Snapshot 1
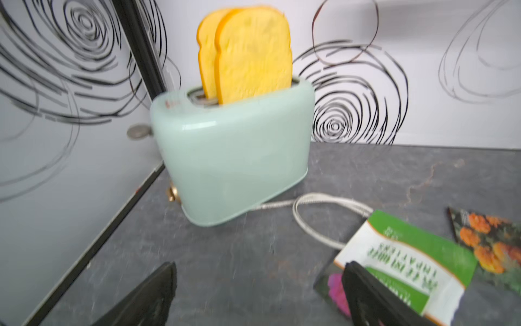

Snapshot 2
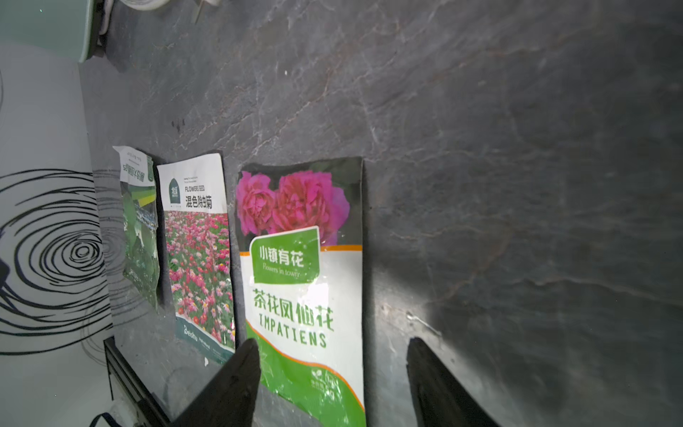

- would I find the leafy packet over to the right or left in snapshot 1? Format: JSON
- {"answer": "right"}
